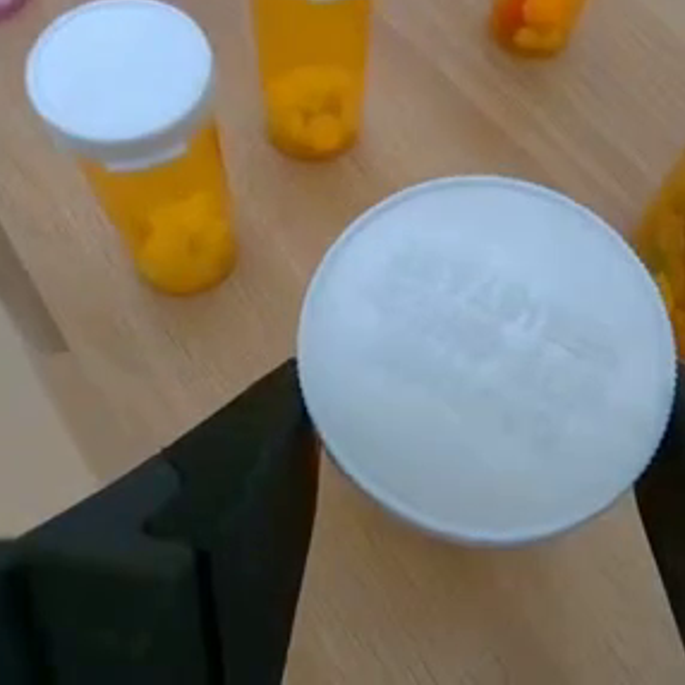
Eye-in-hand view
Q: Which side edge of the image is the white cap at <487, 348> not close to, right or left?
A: Left
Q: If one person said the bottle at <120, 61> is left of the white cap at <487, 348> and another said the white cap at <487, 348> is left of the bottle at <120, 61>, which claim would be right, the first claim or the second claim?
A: The first claim
